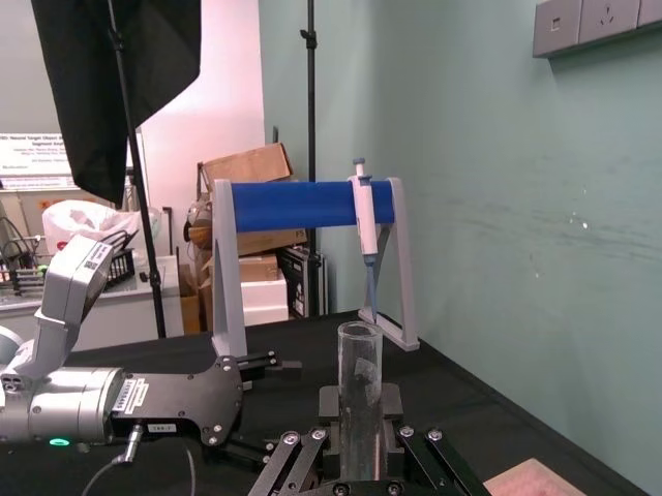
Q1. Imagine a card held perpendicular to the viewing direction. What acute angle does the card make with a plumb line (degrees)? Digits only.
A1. 14

